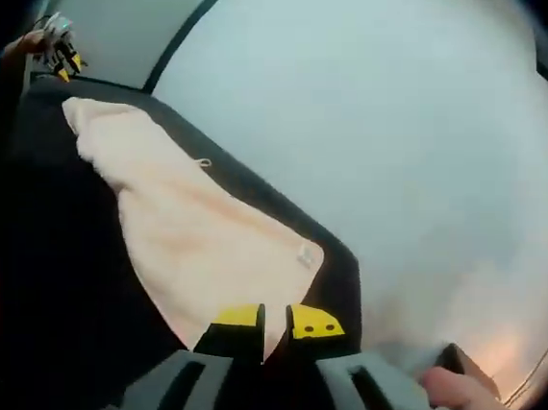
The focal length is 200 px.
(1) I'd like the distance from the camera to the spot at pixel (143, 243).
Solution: 7.0 inches
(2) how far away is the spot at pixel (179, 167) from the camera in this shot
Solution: 13.9 inches
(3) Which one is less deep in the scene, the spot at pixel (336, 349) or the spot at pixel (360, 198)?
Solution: the spot at pixel (336, 349)
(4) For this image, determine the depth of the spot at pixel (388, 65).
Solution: 18.3 inches
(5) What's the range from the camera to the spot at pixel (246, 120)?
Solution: 26.5 inches
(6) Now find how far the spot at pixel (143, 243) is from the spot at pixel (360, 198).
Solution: 22.0 inches
